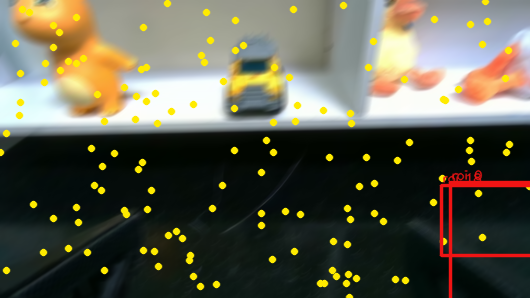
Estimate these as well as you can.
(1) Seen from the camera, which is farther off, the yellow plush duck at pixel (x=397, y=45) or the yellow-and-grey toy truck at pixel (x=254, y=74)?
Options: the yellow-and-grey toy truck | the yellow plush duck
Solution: the yellow plush duck
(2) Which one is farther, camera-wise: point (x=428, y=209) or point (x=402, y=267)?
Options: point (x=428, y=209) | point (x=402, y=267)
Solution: point (x=428, y=209)
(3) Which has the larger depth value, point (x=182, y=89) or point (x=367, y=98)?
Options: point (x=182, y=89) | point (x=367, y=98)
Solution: point (x=182, y=89)
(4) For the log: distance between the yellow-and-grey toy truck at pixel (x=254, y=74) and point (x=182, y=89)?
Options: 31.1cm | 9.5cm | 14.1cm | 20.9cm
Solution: 14.1cm
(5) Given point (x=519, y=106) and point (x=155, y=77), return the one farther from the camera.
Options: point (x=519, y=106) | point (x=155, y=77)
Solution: point (x=155, y=77)
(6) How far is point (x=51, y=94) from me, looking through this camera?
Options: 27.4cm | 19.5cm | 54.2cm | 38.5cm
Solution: 38.5cm
